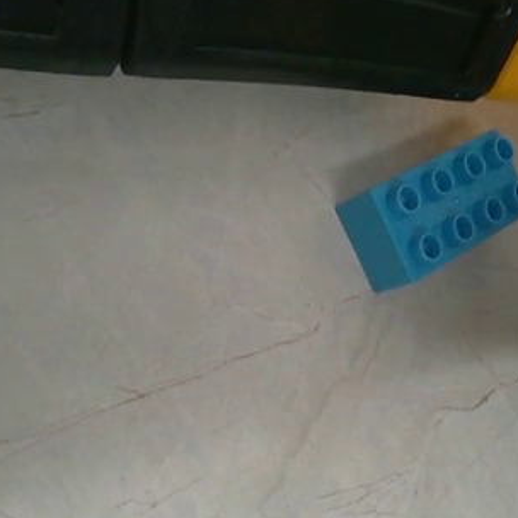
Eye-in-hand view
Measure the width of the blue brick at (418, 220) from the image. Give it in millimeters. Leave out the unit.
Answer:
31
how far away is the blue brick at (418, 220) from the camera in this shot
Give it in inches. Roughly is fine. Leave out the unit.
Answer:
8
